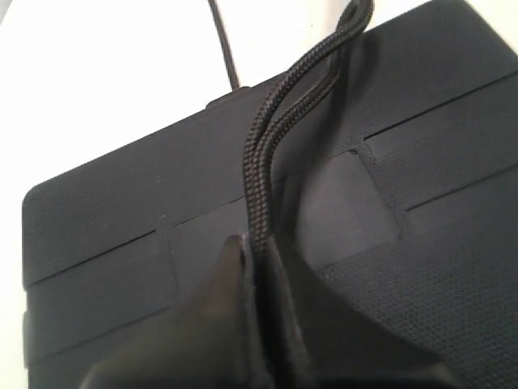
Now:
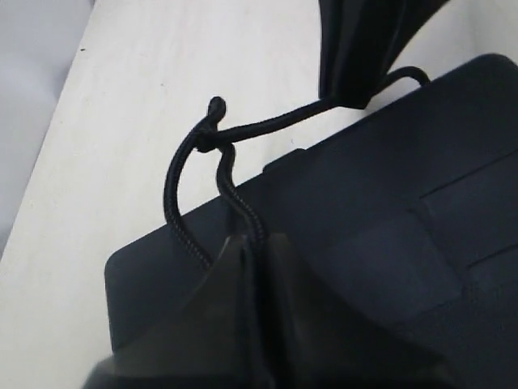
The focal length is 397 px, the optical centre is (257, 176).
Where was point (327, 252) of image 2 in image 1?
hidden
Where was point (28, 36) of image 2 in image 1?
out of view
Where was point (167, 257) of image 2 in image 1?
[91, 194]
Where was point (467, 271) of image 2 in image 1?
[405, 213]
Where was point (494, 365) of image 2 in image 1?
[424, 308]
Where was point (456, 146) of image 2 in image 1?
[408, 88]
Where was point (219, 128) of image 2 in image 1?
hidden
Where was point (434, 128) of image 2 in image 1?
[387, 70]
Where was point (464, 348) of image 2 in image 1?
[394, 290]
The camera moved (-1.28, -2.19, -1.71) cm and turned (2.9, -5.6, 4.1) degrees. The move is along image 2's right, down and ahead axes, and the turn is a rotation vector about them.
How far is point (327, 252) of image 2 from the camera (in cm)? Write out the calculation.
Match in image 1: hidden, so can't triangulate
Estimated depth ≈ 20.0 cm
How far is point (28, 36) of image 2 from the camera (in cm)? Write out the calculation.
Match in image 1: out of view, so can't triangulate
Estimated depth ≈ 49.2 cm
